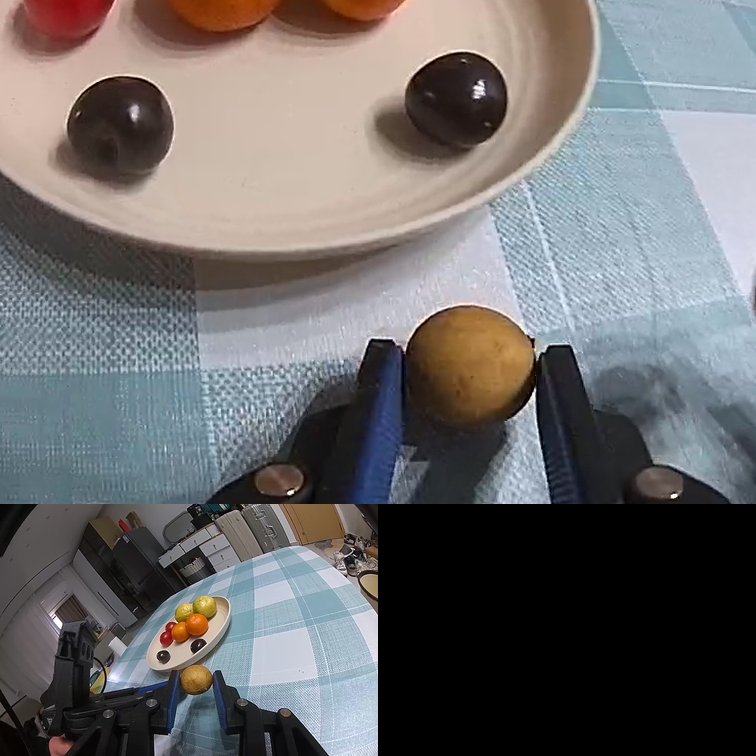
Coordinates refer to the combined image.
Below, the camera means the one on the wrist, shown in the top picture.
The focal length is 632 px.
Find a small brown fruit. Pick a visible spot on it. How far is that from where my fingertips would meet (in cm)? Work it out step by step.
Where the fingertips would meet: at (469, 362), depth: about 13.1 cm
Small brown fruit: at (472, 365), depth: about 11.4 cm
Forward = object depth - fingertip depth = 11.4 - 13.1 = -1.7 cm
Right of the fingertips: about 0.1 cm
Down from the fingertips: about -0.4 cm
Total distance = sqrt(forward^2 + right^2 + down^2) = sqrt((-1.7)^2 + 0.1^2 + (-0.4)^2) = 1.7 cm
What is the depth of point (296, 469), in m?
0.079
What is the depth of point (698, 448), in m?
0.145
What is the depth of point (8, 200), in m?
0.127
